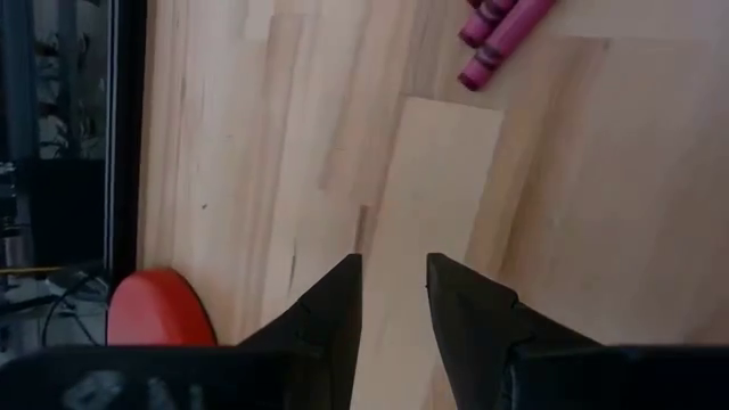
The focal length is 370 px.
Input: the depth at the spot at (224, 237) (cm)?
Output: 24.1 cm
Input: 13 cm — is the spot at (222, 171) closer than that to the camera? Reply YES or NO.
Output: NO
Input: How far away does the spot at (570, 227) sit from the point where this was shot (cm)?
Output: 12.0 cm
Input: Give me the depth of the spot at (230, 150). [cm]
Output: 23.0 cm
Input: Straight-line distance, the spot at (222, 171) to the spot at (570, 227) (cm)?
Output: 20.0 cm
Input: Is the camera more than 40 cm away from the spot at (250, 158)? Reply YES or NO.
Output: NO
